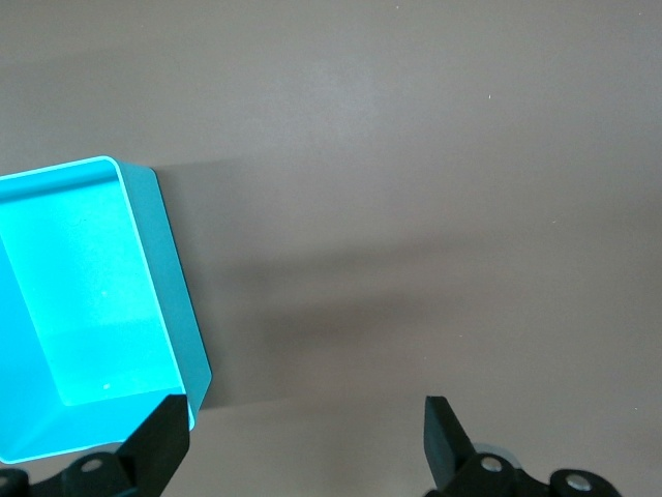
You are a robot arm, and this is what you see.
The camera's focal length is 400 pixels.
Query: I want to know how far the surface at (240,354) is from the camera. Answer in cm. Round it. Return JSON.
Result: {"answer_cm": 55}
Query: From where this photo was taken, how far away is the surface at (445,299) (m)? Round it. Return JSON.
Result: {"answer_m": 0.54}
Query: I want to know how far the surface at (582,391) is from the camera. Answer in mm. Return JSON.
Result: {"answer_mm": 565}
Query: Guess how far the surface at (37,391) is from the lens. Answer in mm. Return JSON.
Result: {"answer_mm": 525}
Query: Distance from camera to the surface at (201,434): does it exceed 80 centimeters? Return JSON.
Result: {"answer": false}
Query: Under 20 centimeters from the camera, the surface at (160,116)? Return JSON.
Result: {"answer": false}
